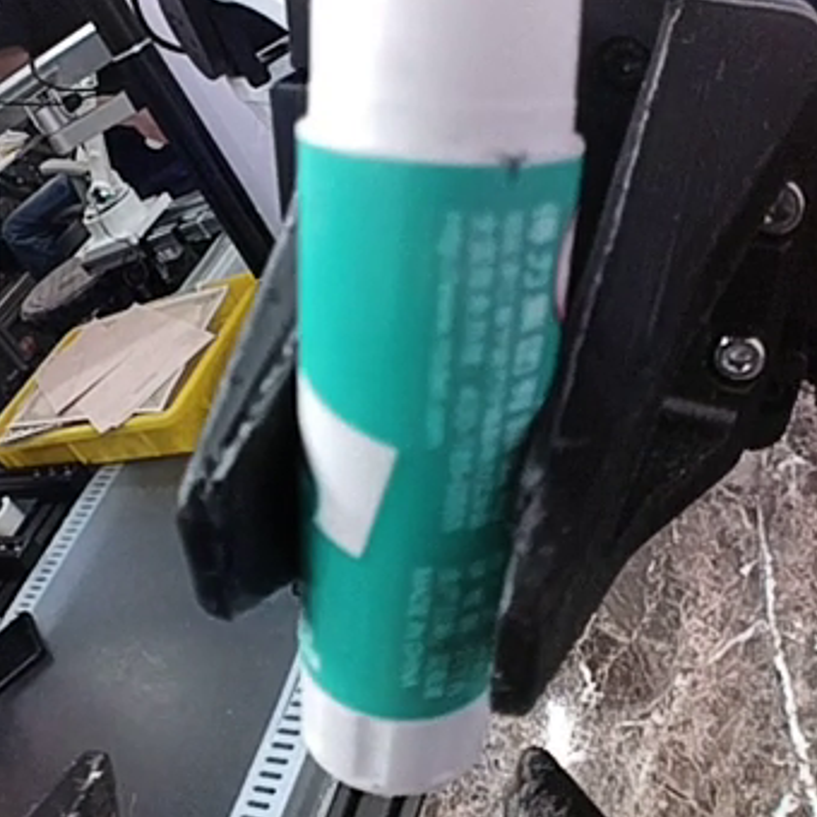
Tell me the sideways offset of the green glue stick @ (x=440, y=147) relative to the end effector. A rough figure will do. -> 7 millimeters right
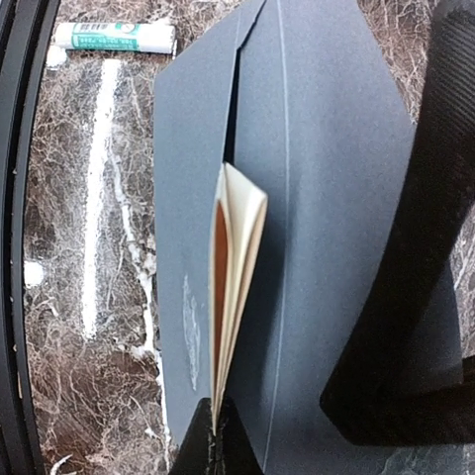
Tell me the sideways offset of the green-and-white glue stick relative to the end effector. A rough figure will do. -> 64 millimeters left
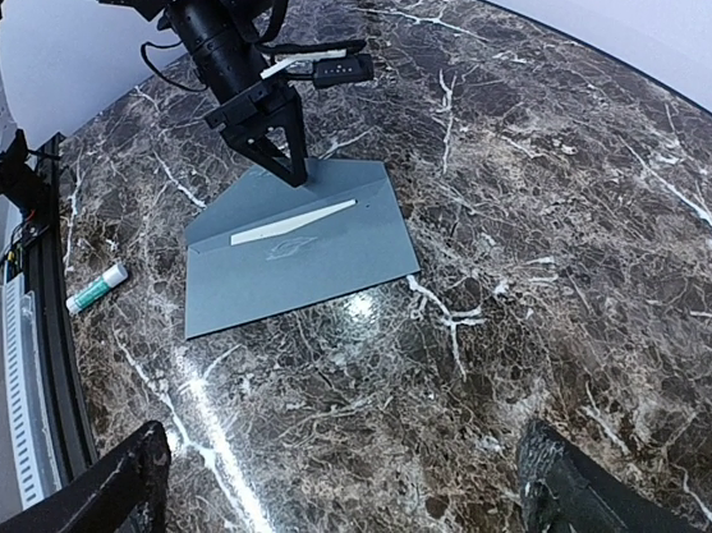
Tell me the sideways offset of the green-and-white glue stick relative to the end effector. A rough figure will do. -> 246 millimeters left
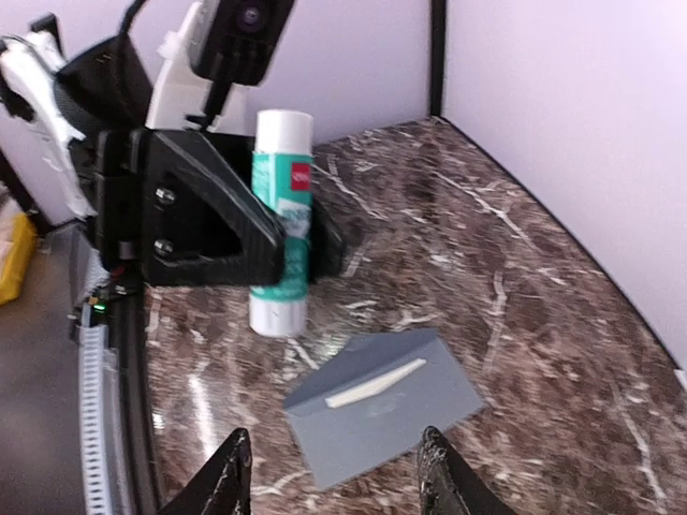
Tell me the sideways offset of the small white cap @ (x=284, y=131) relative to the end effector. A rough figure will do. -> 16 millimeters left
